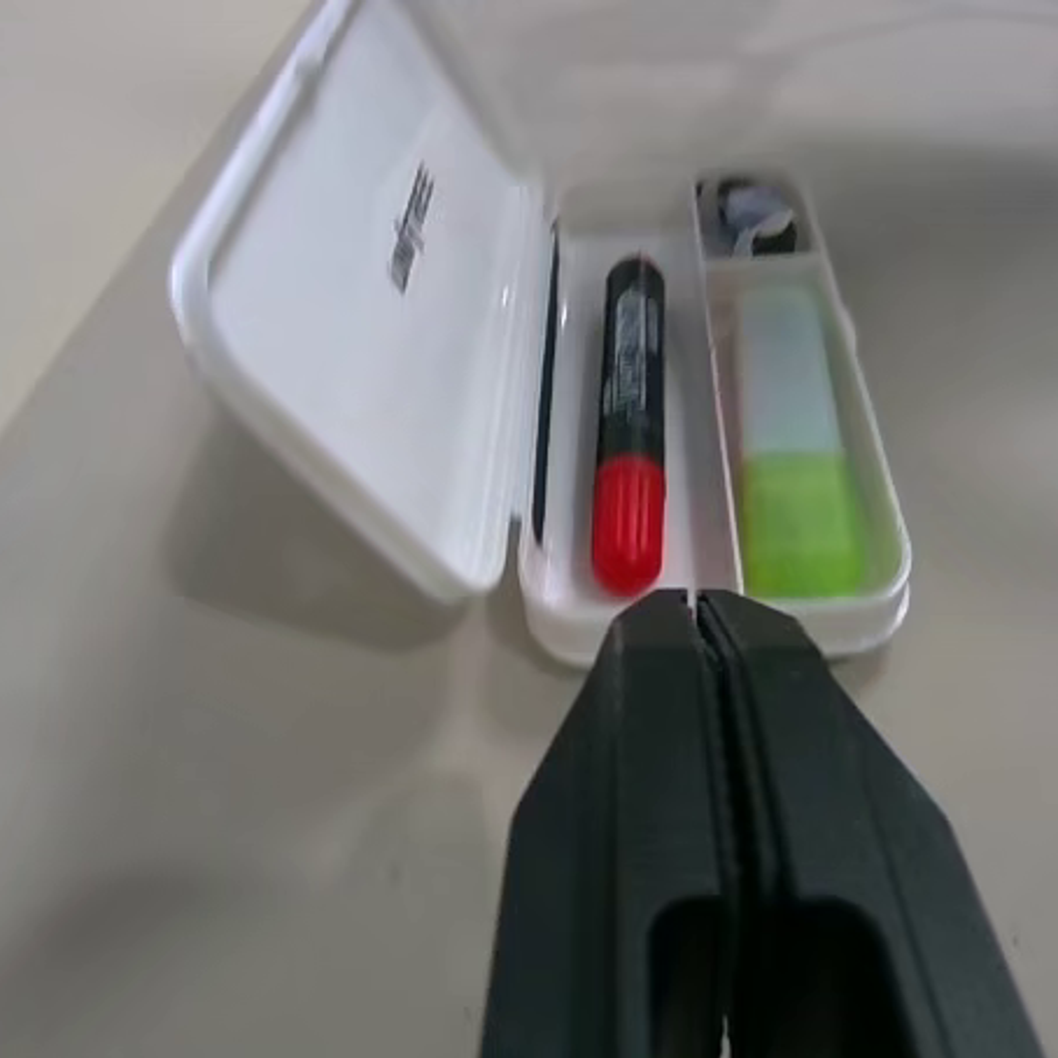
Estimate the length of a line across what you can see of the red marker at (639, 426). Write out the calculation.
Real size ~ 1.6 cm
Endpoints: (597, 426), (662, 426)
Size in pixels = 662 - 597 = 65 px
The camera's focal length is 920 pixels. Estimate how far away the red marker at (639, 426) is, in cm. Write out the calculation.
Distance from the camera = focal length * real size / size in pixels = 920 * 1.6 / 65 = 22.6 cm
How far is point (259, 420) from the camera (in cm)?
14.2
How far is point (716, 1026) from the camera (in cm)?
6.3
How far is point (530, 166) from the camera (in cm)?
29.3
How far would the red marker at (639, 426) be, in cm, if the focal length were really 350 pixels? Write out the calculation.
Distance from the camera = focal length * real size / size in pixels = 350 * 1.6 / 65 = 8.6 cm
